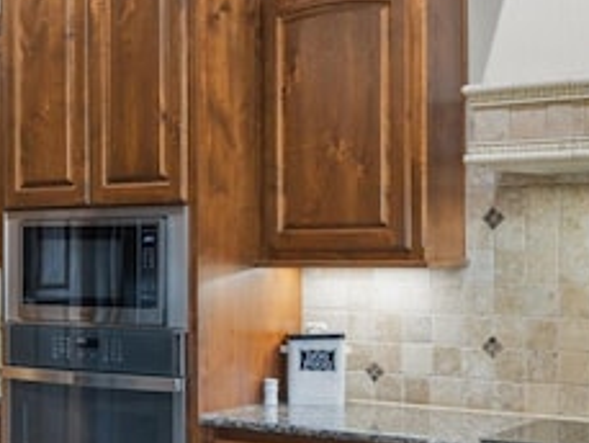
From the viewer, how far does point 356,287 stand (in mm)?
4296

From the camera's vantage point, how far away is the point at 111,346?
13.1ft

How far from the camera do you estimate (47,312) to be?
13.5ft

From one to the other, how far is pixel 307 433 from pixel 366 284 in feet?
2.54

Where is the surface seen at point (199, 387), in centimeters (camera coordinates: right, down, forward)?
(-30, 52, 383)

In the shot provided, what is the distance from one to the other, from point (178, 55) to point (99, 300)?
0.85m

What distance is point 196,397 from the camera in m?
3.82

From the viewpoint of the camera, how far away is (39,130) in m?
4.17

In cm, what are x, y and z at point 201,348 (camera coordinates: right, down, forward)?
(-29, 40, 385)

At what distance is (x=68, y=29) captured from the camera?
4.11 metres

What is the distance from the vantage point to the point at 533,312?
4.01 metres

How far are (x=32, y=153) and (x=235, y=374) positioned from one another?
1045 mm

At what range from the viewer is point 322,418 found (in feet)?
12.5

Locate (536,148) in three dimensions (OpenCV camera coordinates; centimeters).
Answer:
(65, -20, 352)

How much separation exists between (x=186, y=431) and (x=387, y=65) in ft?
4.27

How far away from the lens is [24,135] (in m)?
4.20

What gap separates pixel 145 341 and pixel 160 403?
204 millimetres

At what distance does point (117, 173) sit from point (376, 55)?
2.97 ft
